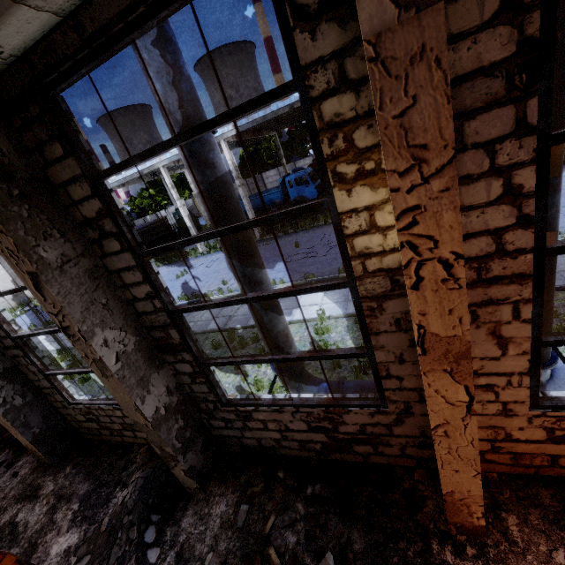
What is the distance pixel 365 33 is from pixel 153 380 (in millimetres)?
5003

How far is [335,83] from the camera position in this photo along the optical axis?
7.77ft

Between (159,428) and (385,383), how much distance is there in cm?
362

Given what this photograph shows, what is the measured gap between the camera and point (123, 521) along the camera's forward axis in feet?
16.8

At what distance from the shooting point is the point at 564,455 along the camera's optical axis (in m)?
3.57

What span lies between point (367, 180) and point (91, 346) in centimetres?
407

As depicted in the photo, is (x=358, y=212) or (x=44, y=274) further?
(x=44, y=274)

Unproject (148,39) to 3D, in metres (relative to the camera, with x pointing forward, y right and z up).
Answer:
(3.49, -1.65, 3.01)

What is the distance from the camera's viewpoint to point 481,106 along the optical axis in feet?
7.18

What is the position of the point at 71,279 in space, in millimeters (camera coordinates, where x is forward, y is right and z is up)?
(3742, -2801, 41)

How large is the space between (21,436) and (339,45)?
9457mm

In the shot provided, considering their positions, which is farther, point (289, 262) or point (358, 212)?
point (289, 262)

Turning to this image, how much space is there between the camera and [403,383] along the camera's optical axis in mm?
3719

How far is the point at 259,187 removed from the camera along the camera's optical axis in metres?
48.7

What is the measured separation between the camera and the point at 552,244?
2.57m

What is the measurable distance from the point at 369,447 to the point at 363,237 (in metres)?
3.55

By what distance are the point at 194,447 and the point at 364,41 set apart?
606cm

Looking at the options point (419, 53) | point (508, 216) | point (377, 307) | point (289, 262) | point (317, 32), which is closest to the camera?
point (419, 53)

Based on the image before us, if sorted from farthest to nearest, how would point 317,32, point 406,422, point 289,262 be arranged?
point 289,262, point 406,422, point 317,32

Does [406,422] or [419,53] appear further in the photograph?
[406,422]

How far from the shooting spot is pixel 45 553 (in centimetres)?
536

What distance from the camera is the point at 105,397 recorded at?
22.0ft

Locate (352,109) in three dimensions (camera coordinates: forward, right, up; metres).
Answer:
(2.42, 0.60, 1.49)
